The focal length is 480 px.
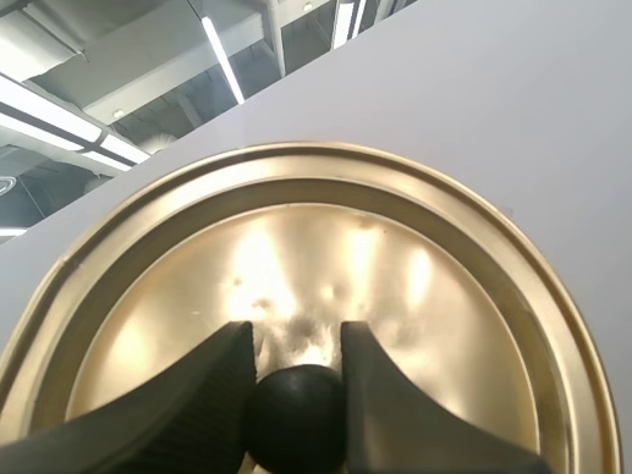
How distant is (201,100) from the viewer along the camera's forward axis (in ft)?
7.565

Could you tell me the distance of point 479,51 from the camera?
0.991 feet

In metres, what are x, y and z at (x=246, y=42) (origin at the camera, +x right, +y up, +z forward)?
(-0.300, 0.844, 2.051)

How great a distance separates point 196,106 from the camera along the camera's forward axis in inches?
91.87

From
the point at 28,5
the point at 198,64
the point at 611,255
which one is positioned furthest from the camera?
the point at 198,64

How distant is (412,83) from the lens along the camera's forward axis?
297 millimetres

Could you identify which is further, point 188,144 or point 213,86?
point 213,86

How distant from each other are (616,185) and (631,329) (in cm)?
8.3

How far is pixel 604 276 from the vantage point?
0.786 ft

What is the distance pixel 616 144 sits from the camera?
0.268 metres

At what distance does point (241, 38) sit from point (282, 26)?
0.259 meters

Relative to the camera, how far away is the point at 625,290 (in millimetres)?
236

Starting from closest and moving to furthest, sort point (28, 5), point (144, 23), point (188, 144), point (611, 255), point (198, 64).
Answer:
point (611, 255), point (188, 144), point (28, 5), point (144, 23), point (198, 64)

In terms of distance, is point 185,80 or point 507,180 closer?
point 507,180

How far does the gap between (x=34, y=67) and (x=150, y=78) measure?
45.0 cm

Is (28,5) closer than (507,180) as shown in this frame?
No

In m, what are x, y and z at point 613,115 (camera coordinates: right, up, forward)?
(0.182, 0.075, 0.276)

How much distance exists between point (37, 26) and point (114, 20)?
22.8cm

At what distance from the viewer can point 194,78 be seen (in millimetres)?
2143

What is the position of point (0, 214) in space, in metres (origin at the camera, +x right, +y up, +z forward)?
(-1.071, 0.078, 1.678)

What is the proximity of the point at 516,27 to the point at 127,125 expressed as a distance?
215.5 centimetres

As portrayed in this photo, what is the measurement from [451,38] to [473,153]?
0.090 meters

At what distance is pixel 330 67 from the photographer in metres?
0.305
